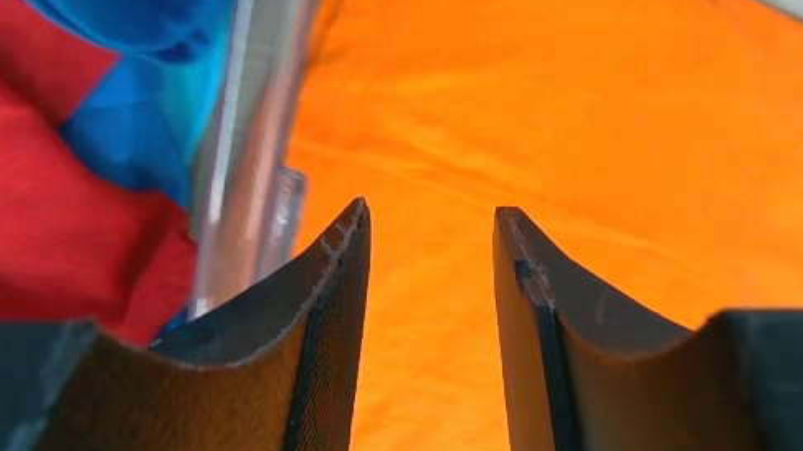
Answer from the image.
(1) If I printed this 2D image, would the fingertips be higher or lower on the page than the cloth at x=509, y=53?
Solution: lower
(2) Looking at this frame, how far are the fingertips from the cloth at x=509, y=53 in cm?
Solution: 8.5
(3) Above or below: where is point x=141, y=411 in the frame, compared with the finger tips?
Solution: below
